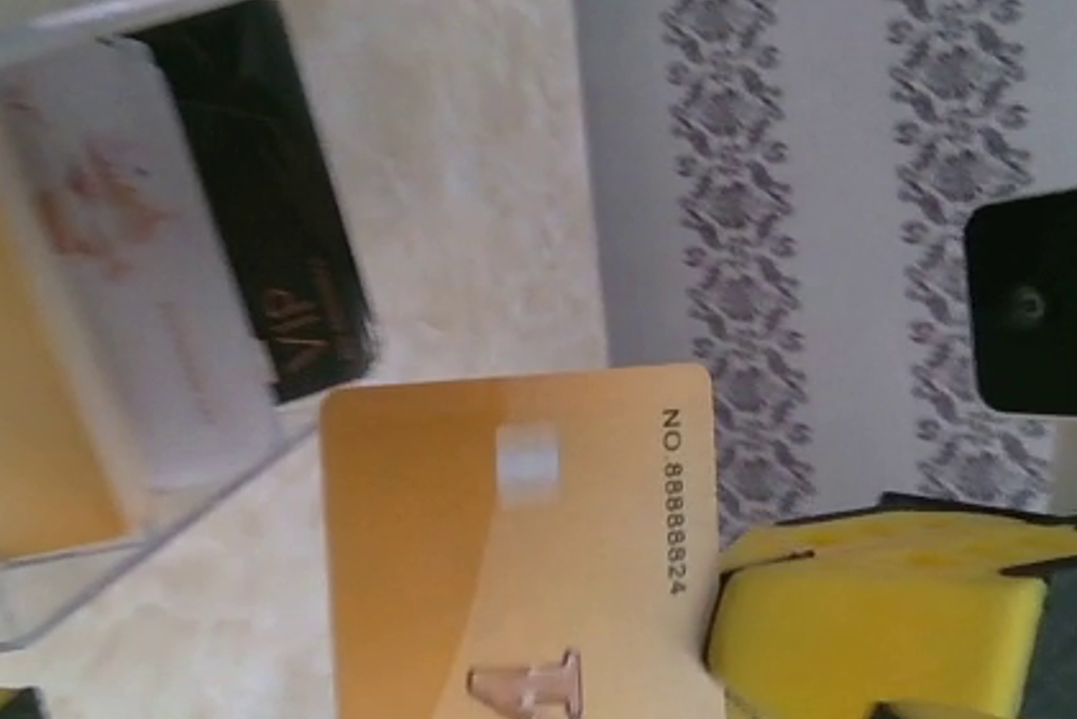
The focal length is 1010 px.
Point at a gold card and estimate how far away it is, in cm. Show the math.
Position in the image: (523, 523)
Edge pixels: (338, 686), (704, 671)
Span in pixels = √((704 − 338)² + (686 − 671)²) = 366 px
True span ≈ 4.8 cm
Depth = focal length × true span / span in pixels = 1010 × 4.8 / 366 = 13.2 cm
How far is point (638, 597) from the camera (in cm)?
13.2
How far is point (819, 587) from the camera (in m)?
0.131
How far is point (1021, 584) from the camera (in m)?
0.125
